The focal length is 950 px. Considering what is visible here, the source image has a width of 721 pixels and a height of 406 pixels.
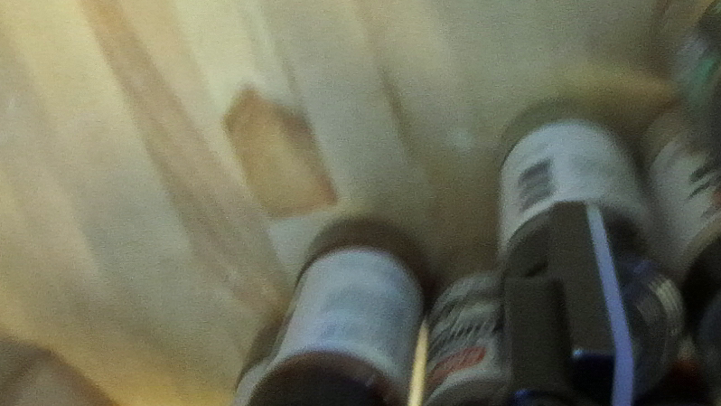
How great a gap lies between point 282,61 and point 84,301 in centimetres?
12.1

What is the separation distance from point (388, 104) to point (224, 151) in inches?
2.31

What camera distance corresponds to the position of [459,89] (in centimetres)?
30.9

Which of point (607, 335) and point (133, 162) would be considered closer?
point (607, 335)

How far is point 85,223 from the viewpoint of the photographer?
0.35 metres

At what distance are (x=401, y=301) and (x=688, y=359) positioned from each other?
98mm

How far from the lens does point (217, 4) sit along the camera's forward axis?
308mm

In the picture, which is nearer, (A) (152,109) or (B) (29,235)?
(A) (152,109)

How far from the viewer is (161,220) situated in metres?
0.34

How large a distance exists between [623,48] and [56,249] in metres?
0.21

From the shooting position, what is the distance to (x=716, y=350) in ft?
0.71

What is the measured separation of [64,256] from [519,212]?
0.594 ft

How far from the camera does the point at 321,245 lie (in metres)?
0.33

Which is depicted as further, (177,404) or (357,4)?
(177,404)

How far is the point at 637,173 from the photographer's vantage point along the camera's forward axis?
290 millimetres

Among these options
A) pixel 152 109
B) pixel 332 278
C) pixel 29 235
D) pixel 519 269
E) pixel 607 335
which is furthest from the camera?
pixel 29 235

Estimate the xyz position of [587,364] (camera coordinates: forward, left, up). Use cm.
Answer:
(10.9, -2.7, -1.9)

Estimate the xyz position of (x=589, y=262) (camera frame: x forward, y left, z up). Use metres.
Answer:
(0.125, -0.031, -0.008)

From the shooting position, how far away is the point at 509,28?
29.9 cm

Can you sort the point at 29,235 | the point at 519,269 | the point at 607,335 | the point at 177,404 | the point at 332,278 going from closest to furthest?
the point at 607,335
the point at 519,269
the point at 332,278
the point at 29,235
the point at 177,404

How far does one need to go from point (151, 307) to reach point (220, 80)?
0.307 ft

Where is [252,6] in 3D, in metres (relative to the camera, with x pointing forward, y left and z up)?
(0.307, 0.034, 0.063)

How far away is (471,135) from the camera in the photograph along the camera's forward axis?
0.32 m
